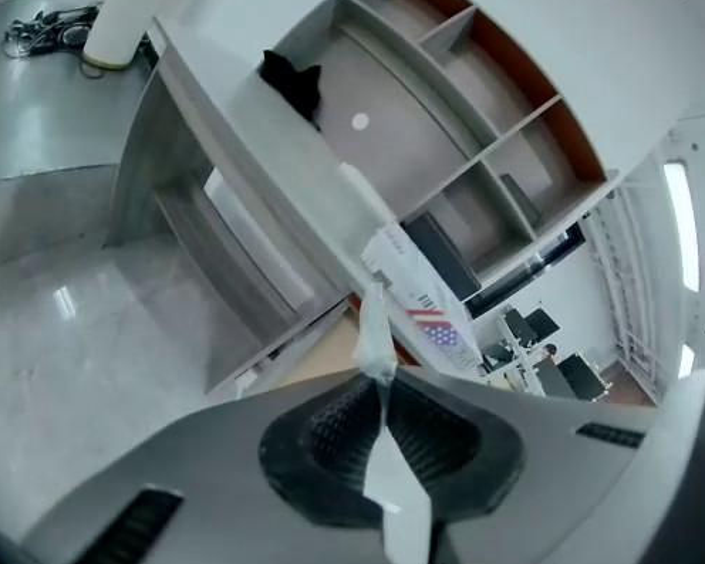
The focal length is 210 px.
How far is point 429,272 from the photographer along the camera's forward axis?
36.2cm

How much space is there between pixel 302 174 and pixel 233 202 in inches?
22.49

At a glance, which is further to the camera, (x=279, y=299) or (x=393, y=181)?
(x=279, y=299)

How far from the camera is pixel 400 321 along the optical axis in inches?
9.33

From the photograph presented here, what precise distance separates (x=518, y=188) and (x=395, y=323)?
557mm

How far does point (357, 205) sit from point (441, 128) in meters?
0.364

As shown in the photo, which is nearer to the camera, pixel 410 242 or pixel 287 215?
pixel 287 215

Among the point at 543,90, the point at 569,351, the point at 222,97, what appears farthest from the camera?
the point at 569,351

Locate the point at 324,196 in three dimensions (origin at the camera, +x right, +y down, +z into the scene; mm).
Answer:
(-42, -122, 295)

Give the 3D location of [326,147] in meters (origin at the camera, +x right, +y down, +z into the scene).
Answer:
(-0.080, -0.367, 0.522)

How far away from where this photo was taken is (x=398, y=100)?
470mm

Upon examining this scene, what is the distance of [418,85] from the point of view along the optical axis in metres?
0.428

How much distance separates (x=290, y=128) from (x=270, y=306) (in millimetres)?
505

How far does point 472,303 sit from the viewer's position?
11.054ft

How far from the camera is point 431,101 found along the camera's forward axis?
438 millimetres

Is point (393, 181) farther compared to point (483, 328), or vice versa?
point (483, 328)

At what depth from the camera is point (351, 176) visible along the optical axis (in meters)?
0.515

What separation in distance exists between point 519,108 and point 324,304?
0.712 m

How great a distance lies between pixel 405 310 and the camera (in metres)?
0.271

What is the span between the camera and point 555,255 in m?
2.526

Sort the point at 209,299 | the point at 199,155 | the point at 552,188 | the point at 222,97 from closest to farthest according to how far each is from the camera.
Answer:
the point at 222,97
the point at 552,188
the point at 199,155
the point at 209,299

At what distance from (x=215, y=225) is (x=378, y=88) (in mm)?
656

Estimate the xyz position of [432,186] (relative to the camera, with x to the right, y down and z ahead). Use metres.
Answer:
(0.226, -0.271, 0.544)
